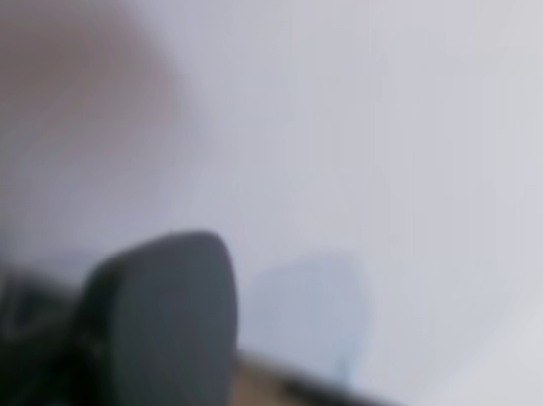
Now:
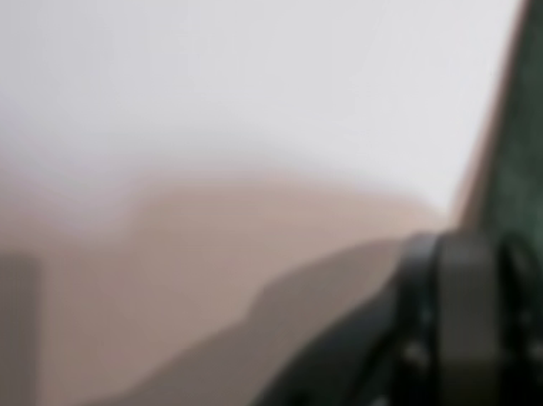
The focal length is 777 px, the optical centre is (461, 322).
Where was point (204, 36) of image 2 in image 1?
out of view
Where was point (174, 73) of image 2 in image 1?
out of view
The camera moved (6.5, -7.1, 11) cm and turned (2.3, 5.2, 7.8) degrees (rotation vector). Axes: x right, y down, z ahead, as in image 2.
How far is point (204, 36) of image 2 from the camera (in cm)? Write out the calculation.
Same point in image 1: out of view, so can't triangulate
Depth by eye ≈ 12.6 cm
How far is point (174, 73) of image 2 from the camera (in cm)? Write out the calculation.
Same point in image 1: out of view, so can't triangulate
Depth by eye ≈ 12.6 cm
